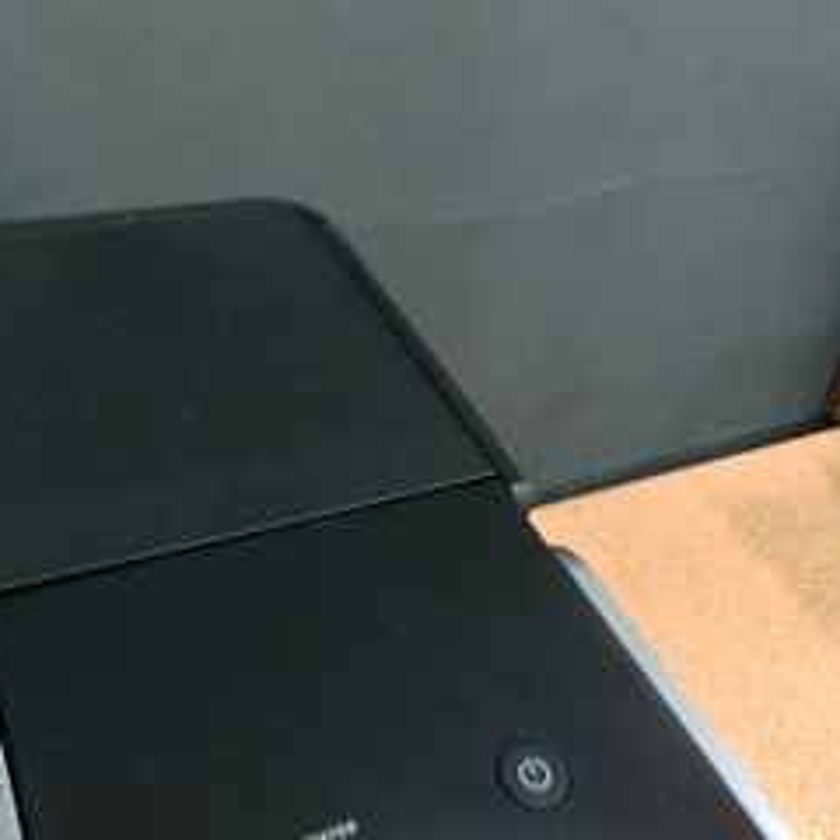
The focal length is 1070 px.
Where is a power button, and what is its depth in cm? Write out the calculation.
Pixel: (530, 771)
Edge pixels: (502, 777), (568, 777)
Apparent span = 568 - 502 = 66 px
True span ~ 1.1 cm
Depth = focal length * true span / apparent span = 1070 * 1.1 / 66 = 17.8 cm
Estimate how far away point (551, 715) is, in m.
0.19
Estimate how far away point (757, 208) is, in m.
0.66
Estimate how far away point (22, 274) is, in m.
0.27
